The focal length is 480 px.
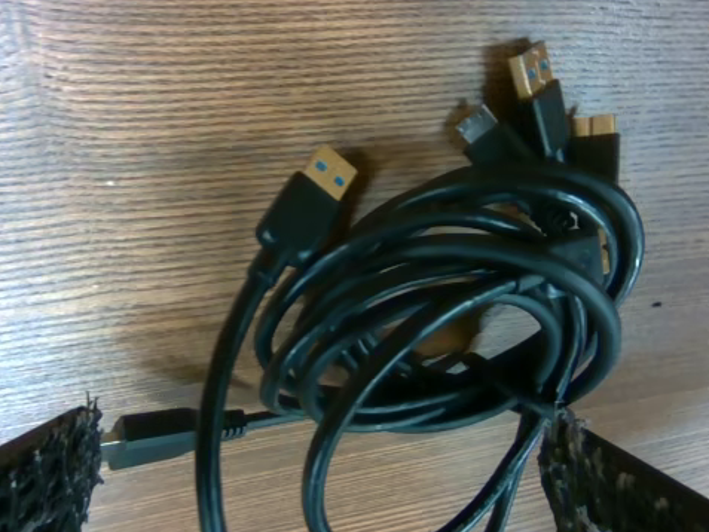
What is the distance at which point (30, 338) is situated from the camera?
141 mm

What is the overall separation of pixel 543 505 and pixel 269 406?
21.1 cm

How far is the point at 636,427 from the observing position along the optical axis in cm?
25.9

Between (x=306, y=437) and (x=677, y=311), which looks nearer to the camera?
(x=306, y=437)

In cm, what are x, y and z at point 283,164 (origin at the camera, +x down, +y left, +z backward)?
(-2.9, 2.1, -13.7)

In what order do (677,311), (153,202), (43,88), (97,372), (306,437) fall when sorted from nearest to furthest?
(43,88), (153,202), (97,372), (306,437), (677,311)

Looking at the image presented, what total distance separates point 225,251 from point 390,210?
5.2 cm

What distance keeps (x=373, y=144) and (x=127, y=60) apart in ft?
0.224

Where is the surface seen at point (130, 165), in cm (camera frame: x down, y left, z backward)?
(-2.7, 6.0, -12.5)

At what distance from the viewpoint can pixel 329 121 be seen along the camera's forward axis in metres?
0.134

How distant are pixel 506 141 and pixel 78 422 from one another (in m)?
0.126

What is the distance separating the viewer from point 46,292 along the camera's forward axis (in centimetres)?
13.5

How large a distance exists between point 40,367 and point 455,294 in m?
0.129

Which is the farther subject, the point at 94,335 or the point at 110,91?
the point at 94,335

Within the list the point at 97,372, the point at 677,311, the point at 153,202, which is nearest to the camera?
the point at 153,202

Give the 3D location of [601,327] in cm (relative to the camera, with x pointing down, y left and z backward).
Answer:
(1.6, -6.6, -13.2)

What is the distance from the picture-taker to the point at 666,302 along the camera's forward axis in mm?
214

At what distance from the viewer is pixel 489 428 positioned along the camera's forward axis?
225mm

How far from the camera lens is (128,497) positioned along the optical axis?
0.184 m

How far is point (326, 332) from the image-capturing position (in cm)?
12.4

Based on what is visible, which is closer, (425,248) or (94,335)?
(425,248)

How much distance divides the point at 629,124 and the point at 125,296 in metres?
0.171

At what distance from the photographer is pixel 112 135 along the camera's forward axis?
0.121 metres
